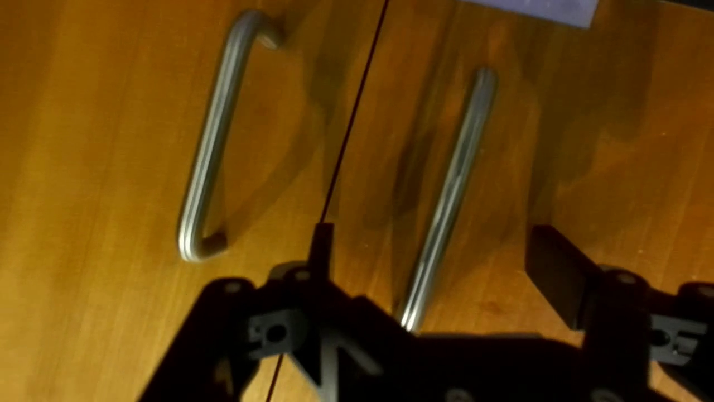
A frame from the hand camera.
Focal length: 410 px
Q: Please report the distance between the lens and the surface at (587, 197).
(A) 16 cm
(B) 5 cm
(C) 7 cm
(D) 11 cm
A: A
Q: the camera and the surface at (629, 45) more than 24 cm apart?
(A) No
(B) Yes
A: A
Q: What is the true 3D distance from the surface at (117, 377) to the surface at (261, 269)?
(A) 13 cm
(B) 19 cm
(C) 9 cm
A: C
